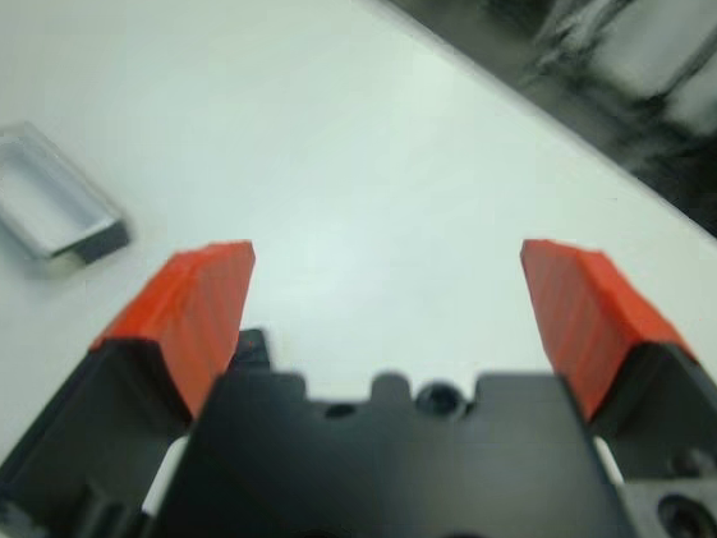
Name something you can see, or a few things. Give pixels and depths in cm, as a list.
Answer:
- box [41, 192]: 25.6 cm

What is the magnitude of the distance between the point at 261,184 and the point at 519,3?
4022 mm

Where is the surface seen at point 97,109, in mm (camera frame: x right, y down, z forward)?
(-205, -126, 318)

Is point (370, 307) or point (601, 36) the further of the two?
point (601, 36)

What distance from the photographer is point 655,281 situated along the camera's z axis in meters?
0.404

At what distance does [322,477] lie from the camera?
1.85 inches

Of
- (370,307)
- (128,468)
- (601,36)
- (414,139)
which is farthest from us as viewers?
(601,36)

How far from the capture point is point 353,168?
367mm

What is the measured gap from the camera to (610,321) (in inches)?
2.99

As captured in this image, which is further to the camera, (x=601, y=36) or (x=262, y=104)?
(x=601, y=36)

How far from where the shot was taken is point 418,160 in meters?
0.404

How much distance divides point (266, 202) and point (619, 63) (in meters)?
3.386

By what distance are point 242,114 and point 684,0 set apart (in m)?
3.278

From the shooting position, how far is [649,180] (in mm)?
2024

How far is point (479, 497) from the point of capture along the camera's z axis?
0.044 meters

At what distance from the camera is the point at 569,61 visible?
103.95 inches

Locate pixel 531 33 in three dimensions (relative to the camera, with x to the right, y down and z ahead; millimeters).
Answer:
(1349, -1838, 2953)

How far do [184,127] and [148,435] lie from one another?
12.41 inches
